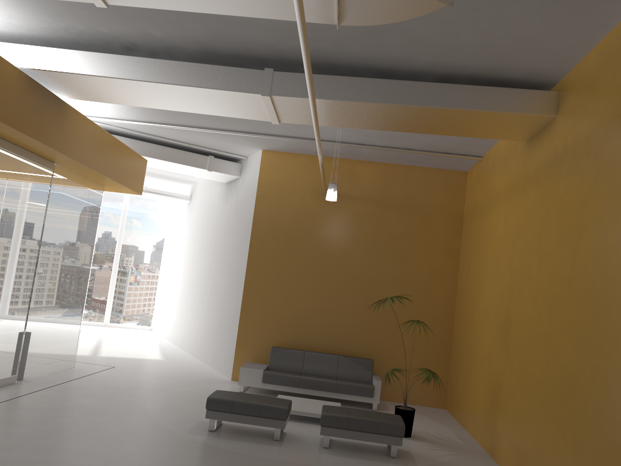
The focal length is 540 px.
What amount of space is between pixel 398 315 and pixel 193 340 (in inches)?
209

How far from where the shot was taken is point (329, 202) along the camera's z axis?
10476mm

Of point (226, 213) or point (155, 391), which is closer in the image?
point (155, 391)

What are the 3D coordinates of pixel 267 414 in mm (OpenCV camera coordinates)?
(-516, 2191, 6488)

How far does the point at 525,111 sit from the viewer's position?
238 inches

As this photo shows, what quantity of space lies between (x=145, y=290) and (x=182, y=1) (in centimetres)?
1403

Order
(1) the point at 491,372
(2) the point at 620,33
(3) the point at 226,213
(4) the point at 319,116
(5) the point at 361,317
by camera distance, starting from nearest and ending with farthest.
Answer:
(2) the point at 620,33 → (4) the point at 319,116 → (1) the point at 491,372 → (5) the point at 361,317 → (3) the point at 226,213

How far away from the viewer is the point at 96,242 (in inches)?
660

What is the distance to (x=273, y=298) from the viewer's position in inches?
406

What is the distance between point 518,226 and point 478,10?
3.07 metres

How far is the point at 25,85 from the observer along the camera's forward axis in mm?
6447

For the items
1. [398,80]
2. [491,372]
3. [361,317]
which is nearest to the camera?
[398,80]

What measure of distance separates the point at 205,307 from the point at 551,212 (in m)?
8.49

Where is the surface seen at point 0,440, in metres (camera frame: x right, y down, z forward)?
(-3.07, 2.05, 5.32)

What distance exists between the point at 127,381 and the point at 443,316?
5.73 meters

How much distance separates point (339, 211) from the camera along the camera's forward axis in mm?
10446

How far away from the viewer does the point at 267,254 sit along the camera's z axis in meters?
10.4

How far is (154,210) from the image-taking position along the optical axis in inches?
693

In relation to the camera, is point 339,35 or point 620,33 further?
point 339,35

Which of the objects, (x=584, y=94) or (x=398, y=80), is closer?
(x=584, y=94)

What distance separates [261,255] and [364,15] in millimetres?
6565

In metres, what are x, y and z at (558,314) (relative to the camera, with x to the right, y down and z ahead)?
(2.47, 0.81, 5.35)

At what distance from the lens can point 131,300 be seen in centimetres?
1715
